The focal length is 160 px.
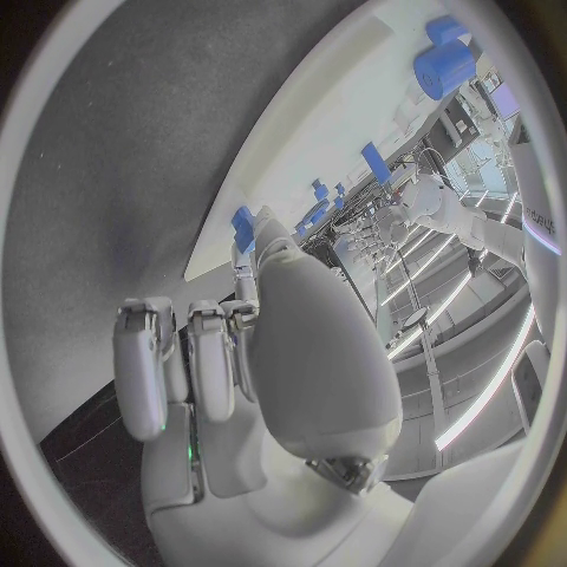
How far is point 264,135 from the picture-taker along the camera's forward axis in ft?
0.23

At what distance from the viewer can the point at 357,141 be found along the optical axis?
110mm

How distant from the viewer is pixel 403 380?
2417mm

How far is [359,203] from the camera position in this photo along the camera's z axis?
657 millimetres

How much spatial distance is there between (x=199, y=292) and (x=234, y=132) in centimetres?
22.6

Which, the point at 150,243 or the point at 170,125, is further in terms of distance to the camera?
the point at 150,243

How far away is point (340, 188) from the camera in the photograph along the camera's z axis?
0.822 ft

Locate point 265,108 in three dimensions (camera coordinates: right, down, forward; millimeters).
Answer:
(-7, -71, 62)

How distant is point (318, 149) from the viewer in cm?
9.2

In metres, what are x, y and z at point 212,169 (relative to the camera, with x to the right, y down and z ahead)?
(-0.037, -0.051, 0.075)

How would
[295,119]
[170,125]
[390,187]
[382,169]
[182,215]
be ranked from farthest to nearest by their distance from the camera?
[390,187] → [382,169] → [182,215] → [295,119] → [170,125]

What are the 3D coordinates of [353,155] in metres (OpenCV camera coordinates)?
(0.080, -0.109, 0.136)

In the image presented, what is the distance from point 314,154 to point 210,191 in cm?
7.3

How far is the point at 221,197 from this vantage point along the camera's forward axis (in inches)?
3.75

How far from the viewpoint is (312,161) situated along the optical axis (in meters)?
0.10

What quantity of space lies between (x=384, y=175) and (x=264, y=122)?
0.14 m

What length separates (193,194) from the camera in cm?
8.0

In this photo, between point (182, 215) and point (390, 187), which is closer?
point (182, 215)

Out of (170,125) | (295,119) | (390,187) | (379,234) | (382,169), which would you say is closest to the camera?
(170,125)

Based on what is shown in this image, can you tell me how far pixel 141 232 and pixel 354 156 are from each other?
198 mm

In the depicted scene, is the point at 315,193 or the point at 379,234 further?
the point at 379,234

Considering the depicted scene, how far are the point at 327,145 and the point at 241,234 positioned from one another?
0.290 feet
